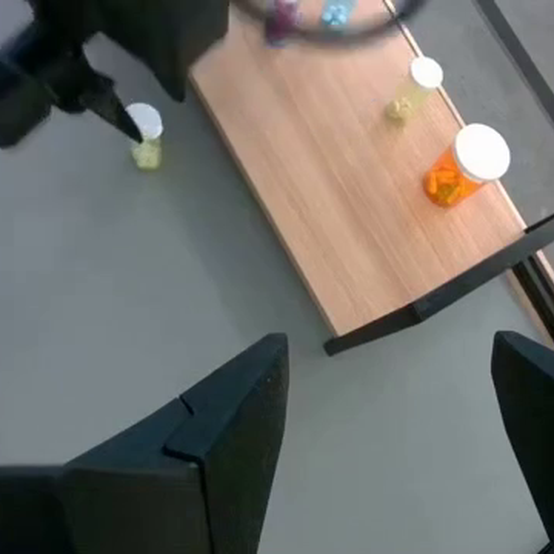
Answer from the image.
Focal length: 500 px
Along its longest axis, how long is the orange bottle near (473,162)?
2.8in
How wide should I open the fingers to get around the orange bottle near (473,162)?
1.5in
How far off is the orange bottle near (473,162) from whoever took this picture?
14.4in
